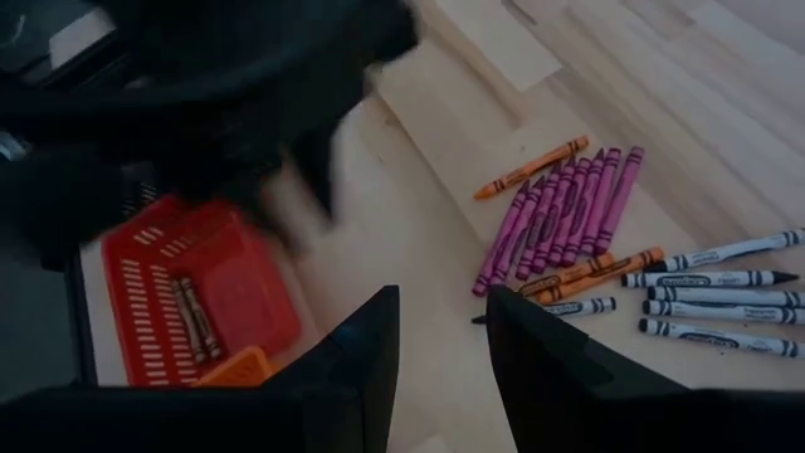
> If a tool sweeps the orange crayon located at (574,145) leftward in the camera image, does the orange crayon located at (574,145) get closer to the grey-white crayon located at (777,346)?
no
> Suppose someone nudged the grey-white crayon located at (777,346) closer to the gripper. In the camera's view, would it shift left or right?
left
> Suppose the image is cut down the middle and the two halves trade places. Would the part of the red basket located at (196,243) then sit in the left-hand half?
no
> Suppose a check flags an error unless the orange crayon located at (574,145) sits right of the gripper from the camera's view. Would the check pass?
yes
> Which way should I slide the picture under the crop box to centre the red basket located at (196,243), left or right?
right
